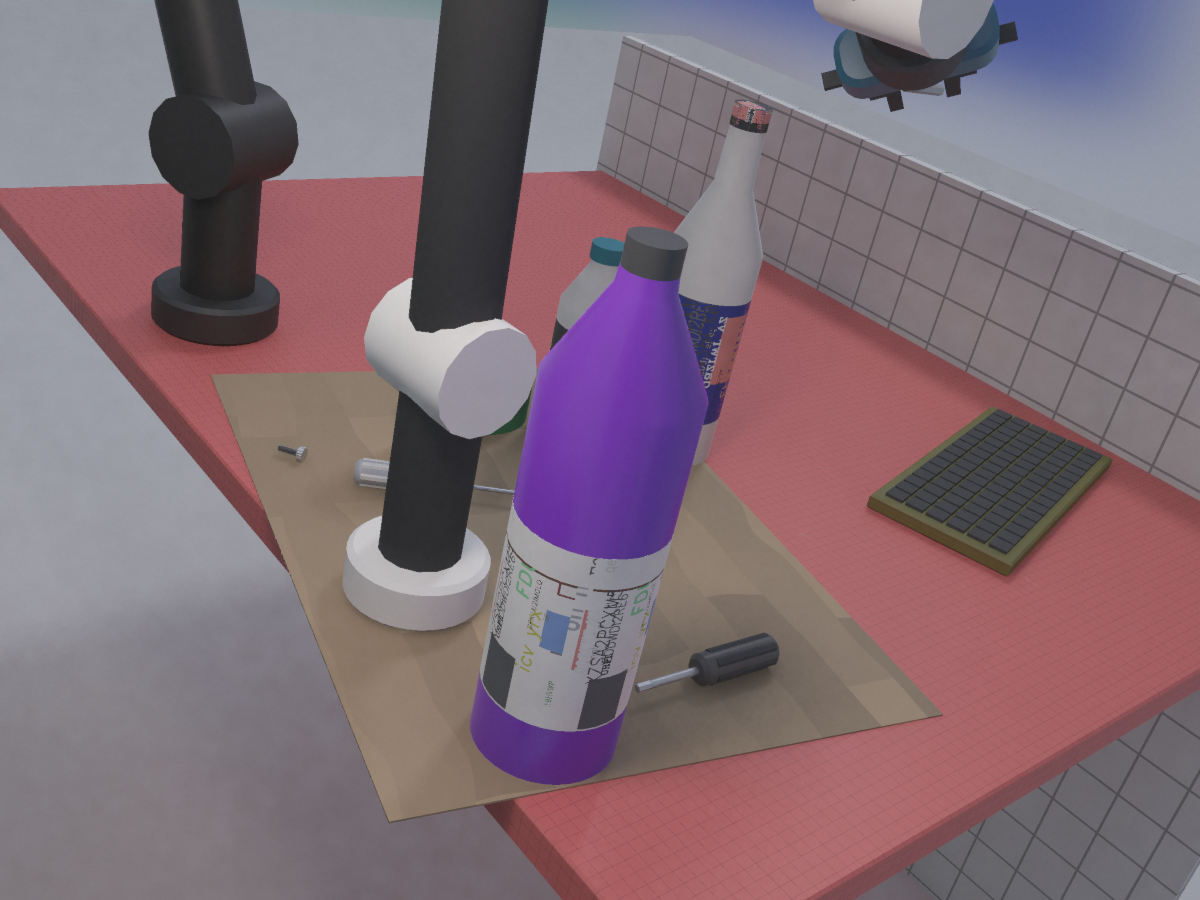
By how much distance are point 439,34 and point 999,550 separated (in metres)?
0.627

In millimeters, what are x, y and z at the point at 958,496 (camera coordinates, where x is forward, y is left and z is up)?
(1084, -314, -41)

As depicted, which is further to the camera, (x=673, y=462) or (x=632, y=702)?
(x=632, y=702)

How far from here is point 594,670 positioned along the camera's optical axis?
66.2 centimetres

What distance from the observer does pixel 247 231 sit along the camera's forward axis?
107.1cm

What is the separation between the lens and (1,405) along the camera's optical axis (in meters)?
2.128

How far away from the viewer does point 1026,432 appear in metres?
1.235

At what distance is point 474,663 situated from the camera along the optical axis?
77.7 centimetres

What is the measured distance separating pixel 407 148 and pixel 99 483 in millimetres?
2195

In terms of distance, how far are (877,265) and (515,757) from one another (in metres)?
0.944

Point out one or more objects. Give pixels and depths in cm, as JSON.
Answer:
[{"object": "screwdriver", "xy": [723, 662], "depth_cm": 79.5}, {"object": "keyboard", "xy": [992, 489], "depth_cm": 110.6}]

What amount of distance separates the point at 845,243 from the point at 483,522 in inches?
29.72

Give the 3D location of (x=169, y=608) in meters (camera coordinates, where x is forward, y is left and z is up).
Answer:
(1.751, 0.609, -0.224)

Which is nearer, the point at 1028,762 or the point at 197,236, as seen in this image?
the point at 1028,762

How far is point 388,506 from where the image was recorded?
30.79 inches

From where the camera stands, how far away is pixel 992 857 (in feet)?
4.849

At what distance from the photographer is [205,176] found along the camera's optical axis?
101.6 cm

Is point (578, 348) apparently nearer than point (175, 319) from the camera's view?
Yes
